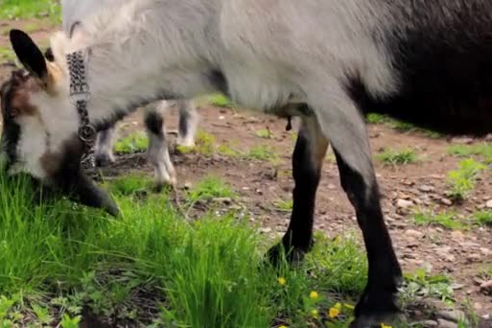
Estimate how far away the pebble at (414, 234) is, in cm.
485.2
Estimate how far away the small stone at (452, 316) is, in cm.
382.6
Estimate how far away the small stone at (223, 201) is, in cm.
525.0
